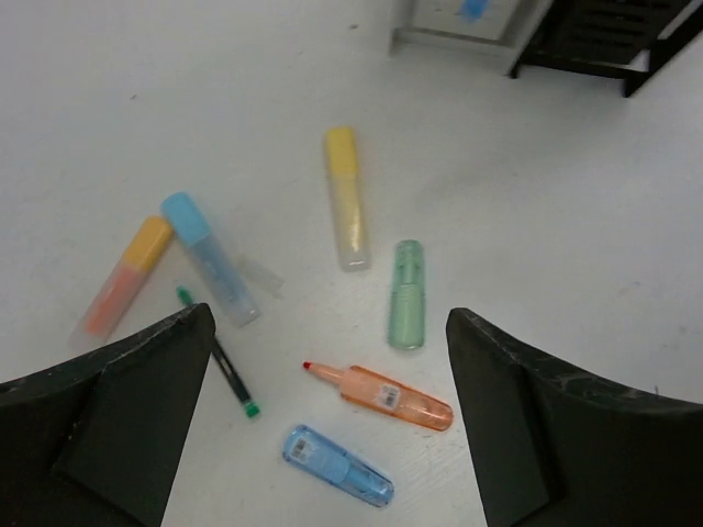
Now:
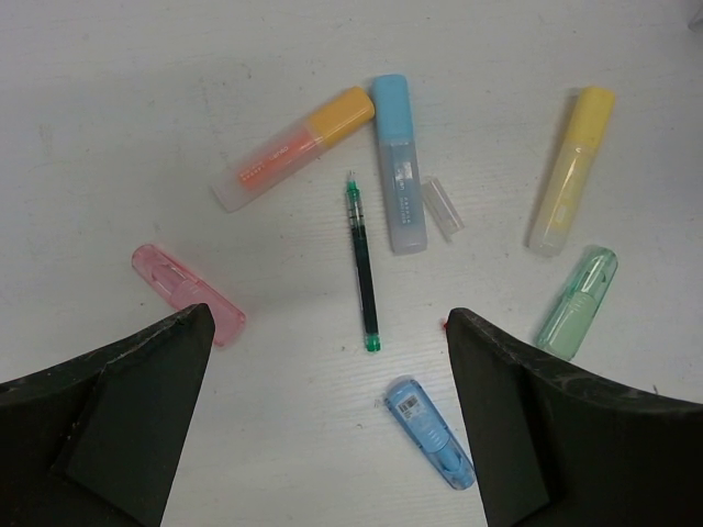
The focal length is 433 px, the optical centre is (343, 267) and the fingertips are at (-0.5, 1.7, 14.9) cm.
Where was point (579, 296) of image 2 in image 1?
[406, 288]
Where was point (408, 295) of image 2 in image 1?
[264, 356]
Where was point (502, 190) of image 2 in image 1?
[304, 236]
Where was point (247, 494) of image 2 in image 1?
out of view
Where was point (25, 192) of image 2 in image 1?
out of view
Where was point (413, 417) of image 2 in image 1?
[309, 457]
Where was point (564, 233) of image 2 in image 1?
[365, 246]
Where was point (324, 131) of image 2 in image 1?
[139, 260]
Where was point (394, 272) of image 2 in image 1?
[245, 342]
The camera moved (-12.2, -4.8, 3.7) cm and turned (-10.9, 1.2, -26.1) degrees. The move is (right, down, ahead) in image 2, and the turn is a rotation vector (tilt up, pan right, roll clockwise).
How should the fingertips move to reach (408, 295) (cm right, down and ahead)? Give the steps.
Match in image 1: (264, 356)
Lens distortion: small
Corrected for the turn = (264, 356) rotated by (10.9, -1.2, 26.1) degrees = (243, 230)
Shift in x = 243 − 408 = -165 px
Pixels from centre = 243 − 343 = -100 px
Depth = (focal length × move right − pixels from centre × move ahead) ÷ shift = (433 × (-12.2) − (-100) × 3.7) ÷ (-165) = (-5282.6 − (-370)) ÷ (-165) = -4912.6 ÷ (-165) = 29.8 cm
Right of the camera = (x − centre x) × depth ÷ focal length = (408 − 343) × 29.8 ÷ 433 = 4.5 cm
Down from the camera = (y − centre y) × depth ÷ focal length = (295 − 267) × 29.8 ÷ 433 = 1.9 cm
From the fingertips = (right, down, depth) − fingertips = (4.5, 1.9, 29.8) − (-0.5, 1.7, 14.9) = (5.0, 0.2, 14.9) cm
If I closed now, would that point be between the fingertips? no
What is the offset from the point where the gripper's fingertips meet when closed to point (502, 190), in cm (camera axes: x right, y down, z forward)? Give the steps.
Match in image 1: (304, 236)
Lens distortion: small
Corrected for the turn = (304, 236) rotated by (10.9, -1.2, 26.1) degrees = (331, 137)
Shift in x = 331 − 502 = -171 px
Pixels from centre = 331 − 343 = -12 px
Depth = (focal length × move right − pixels from centre × move ahead) ÷ shift = (433 × (-12.2) − (-12) × 3.7) ÷ (-171) = (-5282.6 − (-44.4)) ÷ (-171) = -5238.2 ÷ (-171) = 30.6 cm
Right of the camera = (x − centre x) × depth ÷ focal length = (502 − 343) × 30.6 ÷ 433 = 11.2 cm
Down from the camera = (y − centre y) × depth ÷ focal length = (190 − 267) × 30.6 ÷ 433 = -5.4 cm
From the fingertips = (right, down, depth) − fingertips = (11.2, -5.4, 30.6) − (-0.5, 1.7, 14.9) = (11.7, -7.1, 15.7) cm
If I closed now, would that point be between the fingertips? no
